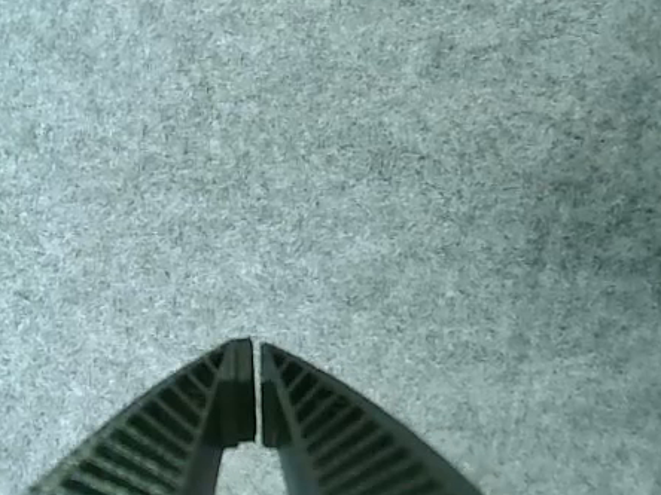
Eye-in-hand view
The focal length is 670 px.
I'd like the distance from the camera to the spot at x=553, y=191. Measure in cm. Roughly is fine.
25 centimeters or so.
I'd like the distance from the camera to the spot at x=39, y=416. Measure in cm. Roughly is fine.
30 centimeters or so.
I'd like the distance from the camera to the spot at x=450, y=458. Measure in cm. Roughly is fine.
26 centimeters or so.
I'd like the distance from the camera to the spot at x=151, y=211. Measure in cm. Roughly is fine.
29 centimeters or so.
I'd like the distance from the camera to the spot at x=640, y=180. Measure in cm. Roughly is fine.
25 centimeters or so.
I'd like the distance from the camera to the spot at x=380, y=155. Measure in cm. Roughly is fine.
27 centimeters or so.
